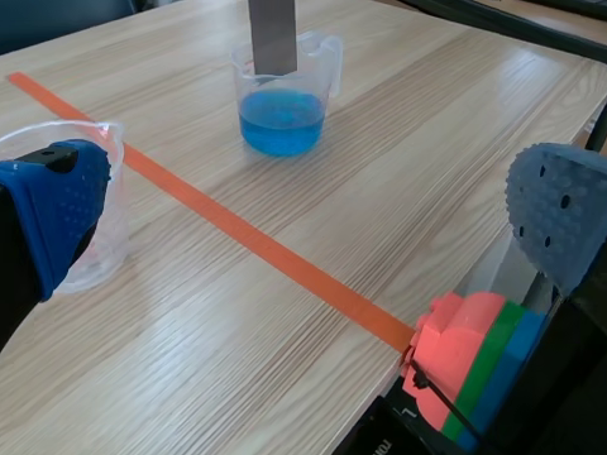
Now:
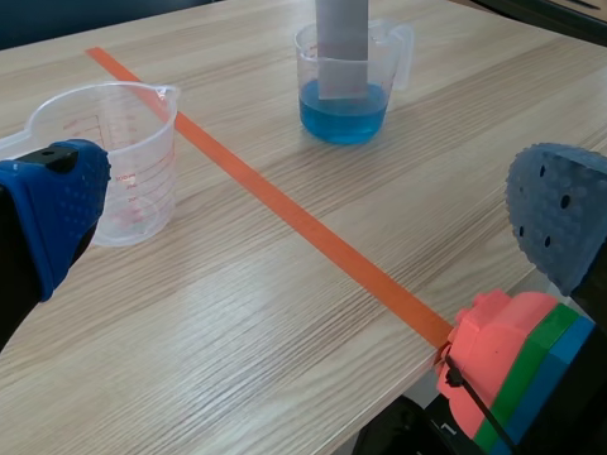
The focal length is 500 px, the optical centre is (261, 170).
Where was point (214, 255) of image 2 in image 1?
[175, 288]
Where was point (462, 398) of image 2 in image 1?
[428, 397]
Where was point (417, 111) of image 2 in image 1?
[351, 115]
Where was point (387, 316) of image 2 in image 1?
[351, 327]
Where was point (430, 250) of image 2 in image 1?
[382, 256]
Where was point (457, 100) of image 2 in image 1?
[386, 101]
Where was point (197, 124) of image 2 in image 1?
[138, 149]
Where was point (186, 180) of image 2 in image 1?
[135, 210]
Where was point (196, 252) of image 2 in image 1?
[157, 286]
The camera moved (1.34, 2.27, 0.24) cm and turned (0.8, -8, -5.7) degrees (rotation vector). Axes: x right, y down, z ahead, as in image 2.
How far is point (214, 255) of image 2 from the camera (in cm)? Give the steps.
Same point in image 1: (175, 288)
Lens distortion: small
With the camera's turn undone = (175, 288) rotated by (-0.8, 8, 5.7) degrees = (234, 288)
Parallax in y = 288 - 255 = 33 px
Pixels from centre = 288 - 170 = 118 px
Depth = (focal length * move down - pixels from centre * move ahead) / parallax = (500 * 2.27 - 118 * 0.24) / 33 = (1135 - 28.32) / 33 = 1106.68 / 33 = 33.5 cm
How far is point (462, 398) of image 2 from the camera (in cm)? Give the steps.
Same point in image 1: (428, 397)
Lens distortion: small
With the camera's turn undone = (428, 397) rotated by (-0.8, 8, 5.7) degrees = (485, 439)
Parallax in y = 439 - 398 = 41 px
Pixels from centre = 439 - 170 = 269 px
Depth = (focal length * move down - pixels from centre * move ahead) / parallax = (500 * 2.27 - 269 * 0.24) / 41 = (1135 - 64.56) / 41 = 1070.44 / 41 = 26.1 cm
